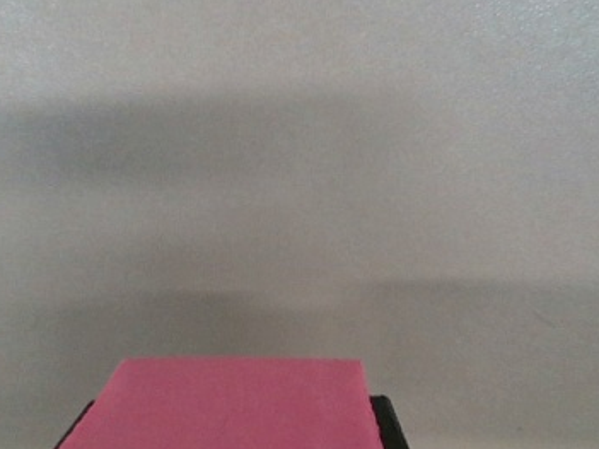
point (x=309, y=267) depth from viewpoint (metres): 0.24
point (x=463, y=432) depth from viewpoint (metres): 0.25
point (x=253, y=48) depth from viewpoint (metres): 0.23
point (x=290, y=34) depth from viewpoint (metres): 0.22
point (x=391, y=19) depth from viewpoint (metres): 0.22
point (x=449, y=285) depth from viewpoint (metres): 0.24
